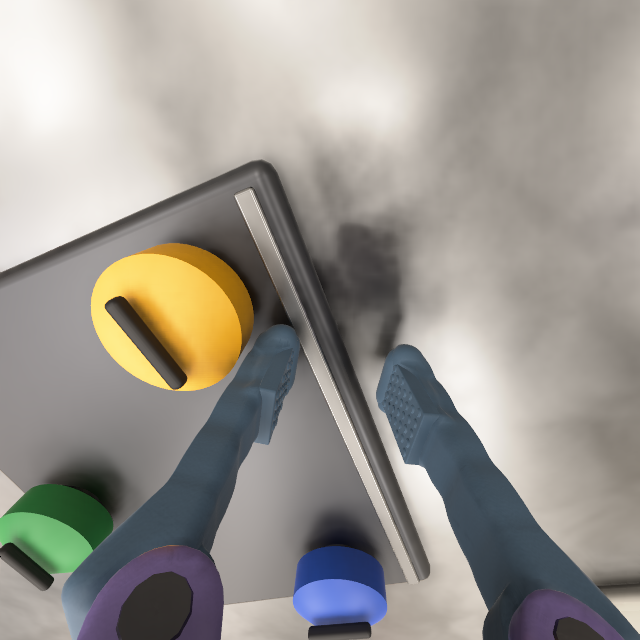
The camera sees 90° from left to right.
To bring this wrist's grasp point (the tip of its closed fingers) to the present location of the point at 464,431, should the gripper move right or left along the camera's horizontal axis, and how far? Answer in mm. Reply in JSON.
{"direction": "right", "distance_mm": 35}

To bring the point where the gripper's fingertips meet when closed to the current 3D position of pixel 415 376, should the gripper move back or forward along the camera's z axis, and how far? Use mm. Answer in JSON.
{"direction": "back", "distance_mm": 18}

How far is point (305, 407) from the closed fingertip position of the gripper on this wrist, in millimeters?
30

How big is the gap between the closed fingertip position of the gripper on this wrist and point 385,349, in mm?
28

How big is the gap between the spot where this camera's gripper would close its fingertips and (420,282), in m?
0.050

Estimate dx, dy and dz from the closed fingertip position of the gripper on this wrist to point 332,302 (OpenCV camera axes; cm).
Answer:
(-0.2, -2.7, 0.7)

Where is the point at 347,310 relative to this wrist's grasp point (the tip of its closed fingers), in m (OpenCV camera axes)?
(0.004, -0.024, 0.009)

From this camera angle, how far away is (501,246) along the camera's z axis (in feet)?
0.415

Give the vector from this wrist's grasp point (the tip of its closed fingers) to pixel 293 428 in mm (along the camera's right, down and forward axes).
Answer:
(-21, 33, 22)

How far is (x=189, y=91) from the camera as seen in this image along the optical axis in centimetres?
11.2

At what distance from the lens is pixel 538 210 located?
0.120m

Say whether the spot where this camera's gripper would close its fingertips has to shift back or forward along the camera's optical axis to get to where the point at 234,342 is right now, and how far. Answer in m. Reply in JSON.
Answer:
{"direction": "back", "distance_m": 0.026}

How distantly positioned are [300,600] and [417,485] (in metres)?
0.088

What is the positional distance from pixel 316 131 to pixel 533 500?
0.735 ft

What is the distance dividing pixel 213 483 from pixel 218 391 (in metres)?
0.086

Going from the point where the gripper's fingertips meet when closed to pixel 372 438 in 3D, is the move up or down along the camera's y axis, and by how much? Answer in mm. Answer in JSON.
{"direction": "down", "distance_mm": 39}

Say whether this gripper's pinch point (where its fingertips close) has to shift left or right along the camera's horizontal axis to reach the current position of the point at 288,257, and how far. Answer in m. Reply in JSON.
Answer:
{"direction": "left", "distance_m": 0.020}

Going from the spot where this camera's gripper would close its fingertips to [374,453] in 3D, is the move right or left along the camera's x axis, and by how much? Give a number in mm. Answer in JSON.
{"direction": "right", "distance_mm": 19}

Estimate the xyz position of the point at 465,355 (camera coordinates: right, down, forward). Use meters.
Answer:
(0.068, 0.016, 0.148)

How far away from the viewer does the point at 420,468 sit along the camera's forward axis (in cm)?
18.0
